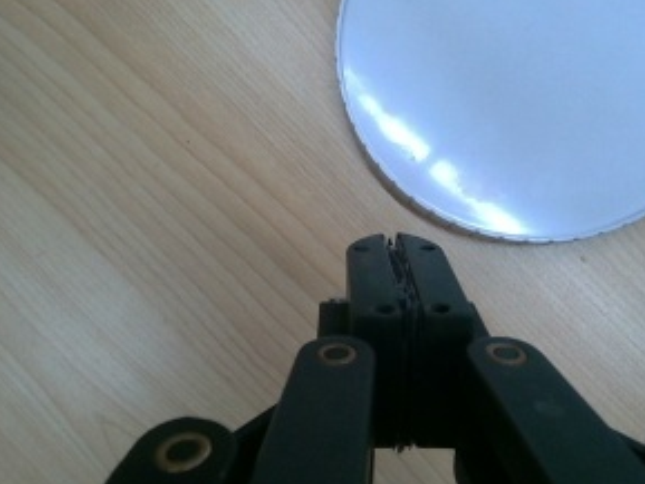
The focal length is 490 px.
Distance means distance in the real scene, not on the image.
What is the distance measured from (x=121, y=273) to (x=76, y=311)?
0.094 ft

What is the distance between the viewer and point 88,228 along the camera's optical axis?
236 mm

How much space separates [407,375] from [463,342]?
0.037 feet

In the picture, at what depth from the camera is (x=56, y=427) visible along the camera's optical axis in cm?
23.4

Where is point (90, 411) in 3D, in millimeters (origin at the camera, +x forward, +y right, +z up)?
(232, -109, -80)

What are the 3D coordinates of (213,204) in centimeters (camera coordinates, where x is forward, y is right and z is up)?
(22.8, -5.0, 1.8)

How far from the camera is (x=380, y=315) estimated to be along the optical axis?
8.1cm

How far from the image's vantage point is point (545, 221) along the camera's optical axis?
19.4cm

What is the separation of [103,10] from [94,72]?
1.21 inches

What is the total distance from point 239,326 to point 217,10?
149mm

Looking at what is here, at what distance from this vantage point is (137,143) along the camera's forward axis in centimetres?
23.5

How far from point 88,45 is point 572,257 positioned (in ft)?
0.807

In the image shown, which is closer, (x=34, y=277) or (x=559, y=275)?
(x=559, y=275)

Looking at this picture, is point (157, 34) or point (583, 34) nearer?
point (583, 34)

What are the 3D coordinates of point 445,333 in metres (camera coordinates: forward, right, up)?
(0.079, 0.020, -0.015)

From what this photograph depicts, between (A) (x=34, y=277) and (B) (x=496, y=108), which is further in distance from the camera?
(A) (x=34, y=277)

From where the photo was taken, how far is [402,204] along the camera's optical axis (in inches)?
8.47

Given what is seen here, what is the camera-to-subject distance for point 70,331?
0.773 feet

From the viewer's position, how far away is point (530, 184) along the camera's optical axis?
19.6 cm

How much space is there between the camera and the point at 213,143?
229 mm

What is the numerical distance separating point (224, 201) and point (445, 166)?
101mm
